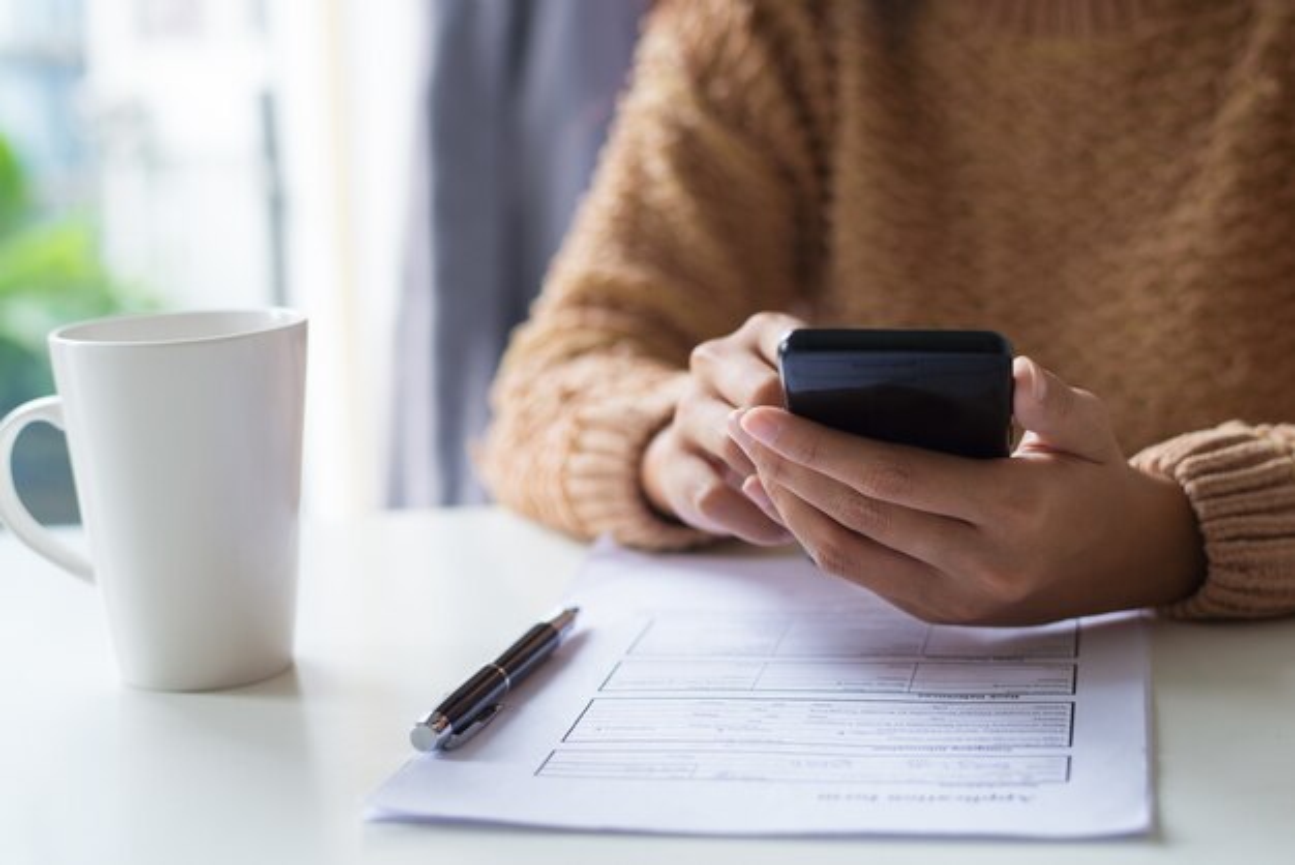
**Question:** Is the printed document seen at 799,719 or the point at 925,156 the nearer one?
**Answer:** printed document seen at 799,719

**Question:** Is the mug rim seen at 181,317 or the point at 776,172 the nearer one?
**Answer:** mug rim seen at 181,317

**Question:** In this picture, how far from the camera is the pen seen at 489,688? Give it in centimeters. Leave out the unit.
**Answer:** 72.8

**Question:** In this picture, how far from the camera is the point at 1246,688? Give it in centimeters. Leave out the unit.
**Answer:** 73.4

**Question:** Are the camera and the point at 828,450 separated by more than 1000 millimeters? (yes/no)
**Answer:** no

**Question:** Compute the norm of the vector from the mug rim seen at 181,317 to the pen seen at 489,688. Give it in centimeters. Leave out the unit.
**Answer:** 17.5

